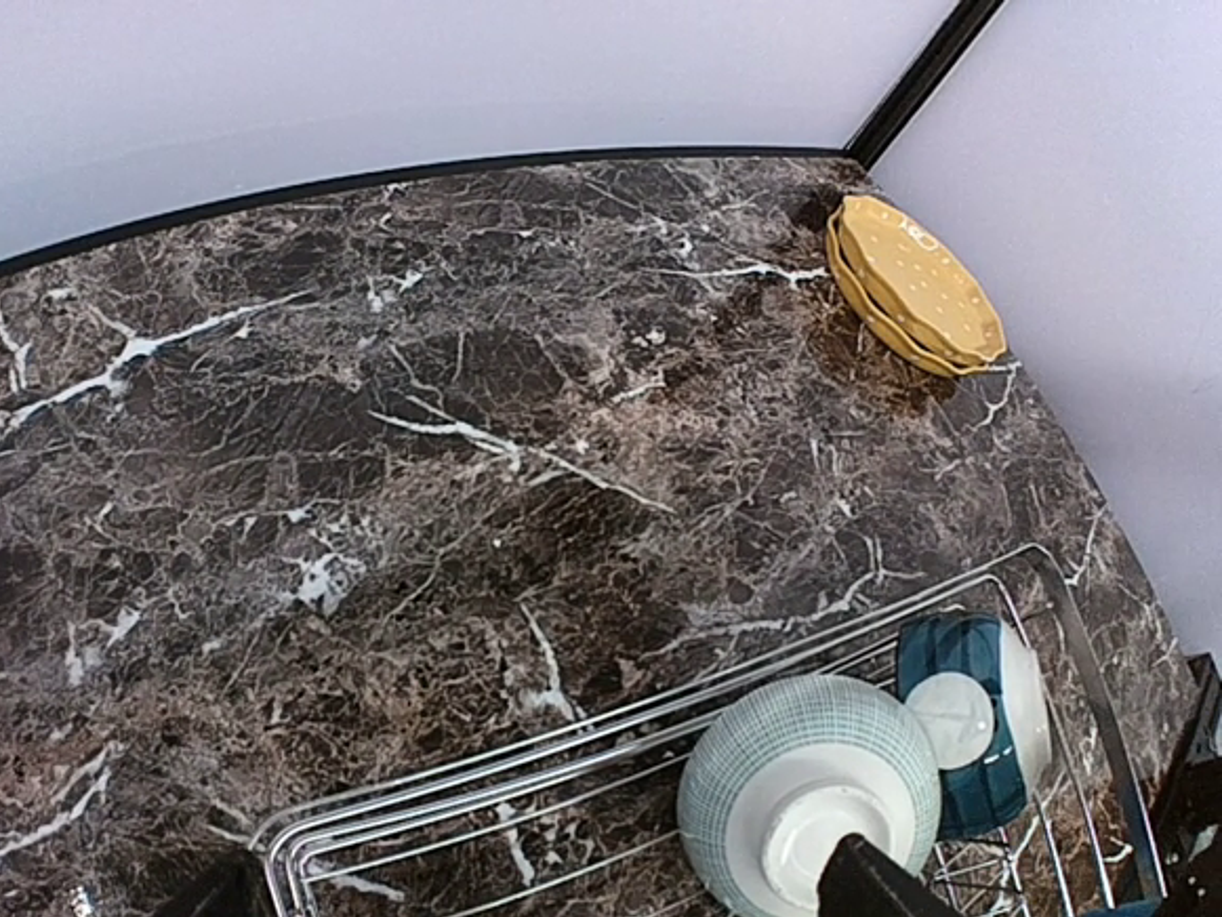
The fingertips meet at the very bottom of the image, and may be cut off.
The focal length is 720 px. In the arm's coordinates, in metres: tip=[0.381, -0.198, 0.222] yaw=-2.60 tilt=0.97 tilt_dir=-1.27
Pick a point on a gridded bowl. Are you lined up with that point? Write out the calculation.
Gridded bowl: pixel (812, 762)
Spot straight below the gripper: (380, 876)
Offset right in the image ≈ 0.135 m
Offset up in the image ≈ 0.036 m
Image right, in the arm's axes = (cos(yaw), sin(yaw)) = (cos(-2.60), sin(-2.60)) = (-0.857, -0.516)
Image up, in the arm's axes = (-sin(yaw), cos(yaw)) = (0.516, -0.857)
Move = offset right × image right + offset up × image up = 0.135 × (-0.857, -0.516) + 0.036 × (0.516, -0.857) = (-0.097, -0.101) m
New position = tip + move = (0.381, -0.198) + (-0.097, -0.101) = (0.284, -0.299) m
Length of the move = √((-0.097)² + (-0.101)²) = 0.140 m
Lined up (within 0.02 m)? 0.140 ≥ 0.02, so no
